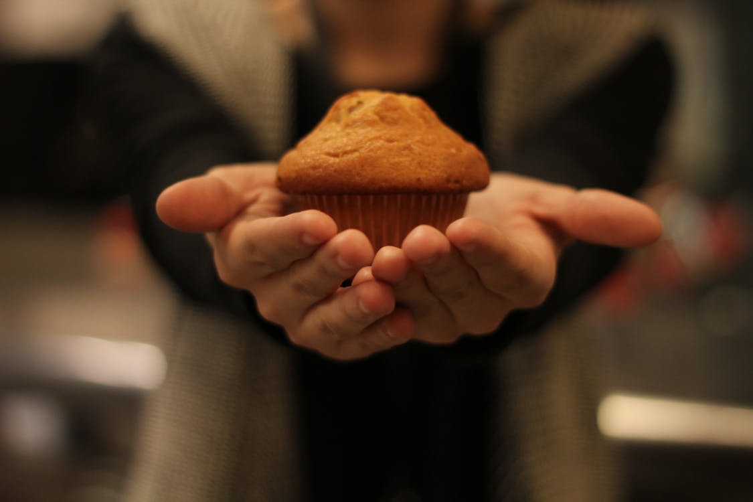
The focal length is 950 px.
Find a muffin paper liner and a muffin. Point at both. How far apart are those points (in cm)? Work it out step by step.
Muffin paper liner: pixel (387, 212), depth: about 34.1 cm
Muffin: pixel (383, 167), depth: about 32.8 cm
Gap across the image: about 1.5 cm
Depth gap = 34.1 - 32.8 = 1.3 cm
Total distance = sqrt(gap across the image^2 + depth gap^2) = sqrt(1.5^2 + 1.3^2) = 2.0 cm
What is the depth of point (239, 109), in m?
0.437
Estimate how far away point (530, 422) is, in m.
0.441
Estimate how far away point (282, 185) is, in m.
0.341
